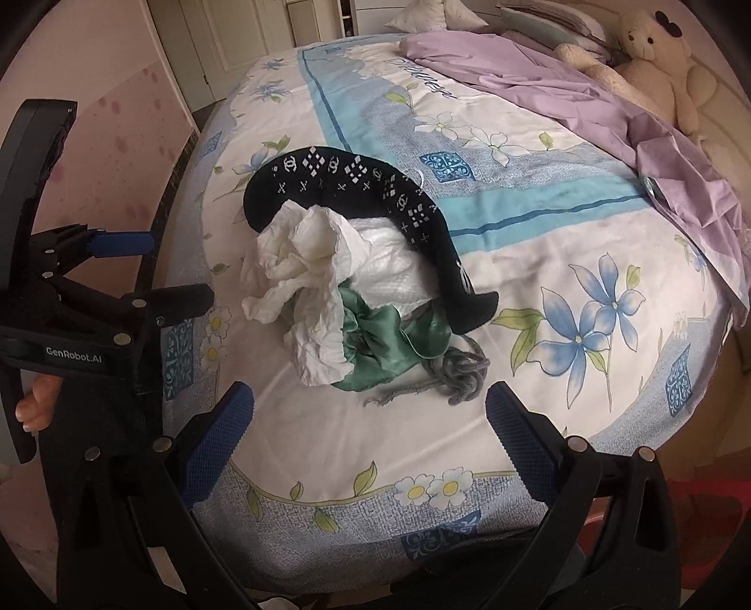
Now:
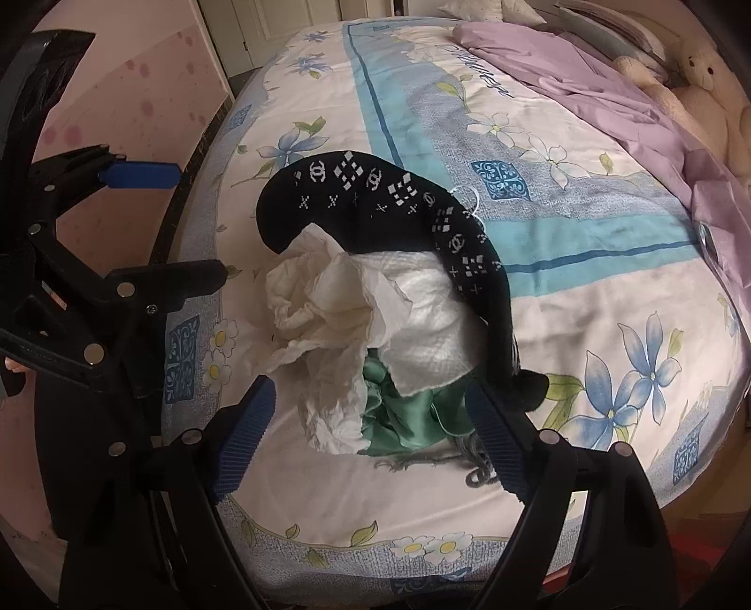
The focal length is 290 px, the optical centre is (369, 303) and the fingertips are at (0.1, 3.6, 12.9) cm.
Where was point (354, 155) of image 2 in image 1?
[317, 149]
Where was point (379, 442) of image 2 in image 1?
[362, 372]
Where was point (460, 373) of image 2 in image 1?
[421, 300]
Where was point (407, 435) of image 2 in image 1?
[384, 352]
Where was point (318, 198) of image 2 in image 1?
[291, 185]
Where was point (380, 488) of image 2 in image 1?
[372, 425]
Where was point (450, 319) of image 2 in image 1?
[407, 264]
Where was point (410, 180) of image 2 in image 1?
[361, 160]
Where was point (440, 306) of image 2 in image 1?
[397, 253]
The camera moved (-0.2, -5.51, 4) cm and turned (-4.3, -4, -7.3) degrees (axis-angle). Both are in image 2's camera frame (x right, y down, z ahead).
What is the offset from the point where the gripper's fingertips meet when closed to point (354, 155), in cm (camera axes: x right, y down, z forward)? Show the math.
Same point in image 1: (317, 149)
Lens distortion: too large to triangulate
Depth: about 16.9 cm
Right of the camera: about -1.0 cm
Down from the camera: about -9.5 cm
Offset = (right, down, depth) - fingertips = (-1.0, -9.5, 16.9) - (0.1, 3.6, 12.9) = (-1.1, -13.1, 4.0) cm
Would closing now pinch that exact spot? no
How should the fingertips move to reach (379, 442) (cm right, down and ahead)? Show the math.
Same point in image 1: (362, 372)
Lens distortion: too large to triangulate
Depth: about 16.7 cm
Right of the camera: about 0.6 cm
Down from the camera: about 8.8 cm
Offset = (right, down, depth) - fingertips = (0.6, 8.8, 16.7) - (0.1, 3.6, 12.9) = (0.5, 5.2, 3.8) cm
Would closing now pinch that exact spot? no
